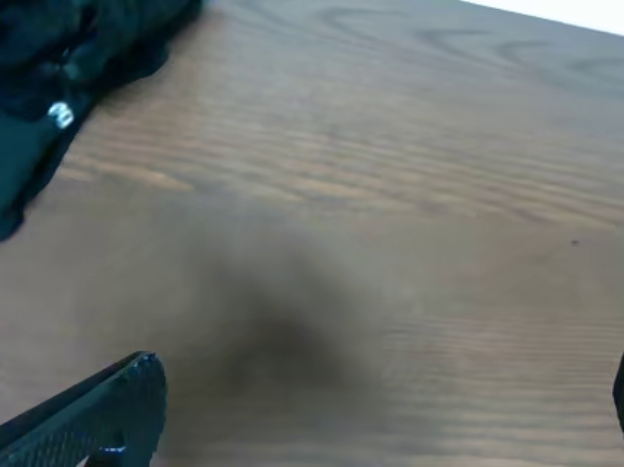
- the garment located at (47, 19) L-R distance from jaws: Left: 18.0 cm
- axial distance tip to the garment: 19.9 cm
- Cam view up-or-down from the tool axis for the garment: Up
